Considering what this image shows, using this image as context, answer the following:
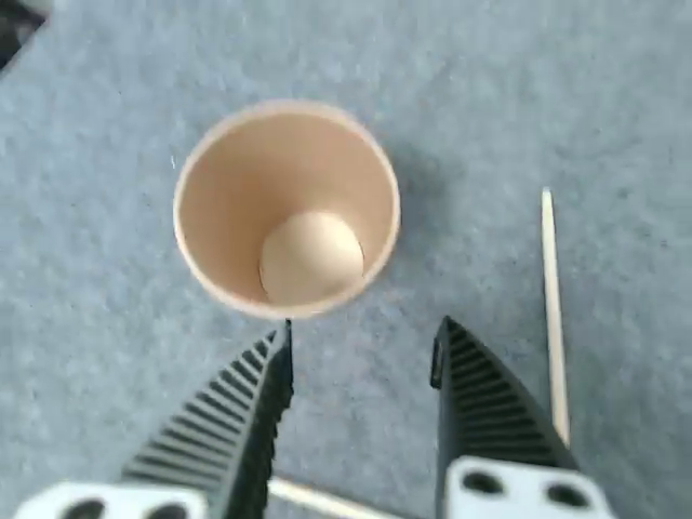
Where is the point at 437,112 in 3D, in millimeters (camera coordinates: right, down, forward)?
(50, -80, 264)

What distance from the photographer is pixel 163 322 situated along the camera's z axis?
25.6cm

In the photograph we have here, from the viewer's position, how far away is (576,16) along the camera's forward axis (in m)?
0.27

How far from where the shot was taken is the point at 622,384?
0.24 meters

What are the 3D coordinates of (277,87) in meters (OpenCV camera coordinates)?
(-0.037, -0.096, 0.269)

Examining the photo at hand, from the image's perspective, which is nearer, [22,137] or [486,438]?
[486,438]

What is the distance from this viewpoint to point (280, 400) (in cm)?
11.4

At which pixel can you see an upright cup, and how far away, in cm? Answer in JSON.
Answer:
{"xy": [287, 205], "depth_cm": 25.1}

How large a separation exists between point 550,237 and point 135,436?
0.23 m

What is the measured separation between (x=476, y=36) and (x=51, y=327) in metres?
0.28

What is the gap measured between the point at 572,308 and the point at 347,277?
113mm

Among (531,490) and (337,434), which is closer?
(531,490)

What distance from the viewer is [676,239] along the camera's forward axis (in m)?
0.25

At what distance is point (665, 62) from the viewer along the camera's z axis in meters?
0.27

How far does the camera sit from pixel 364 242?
9.68 inches

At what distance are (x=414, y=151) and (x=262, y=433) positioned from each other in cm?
19.4

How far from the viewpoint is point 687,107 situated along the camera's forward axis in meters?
0.26

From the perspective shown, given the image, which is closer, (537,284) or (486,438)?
(486,438)
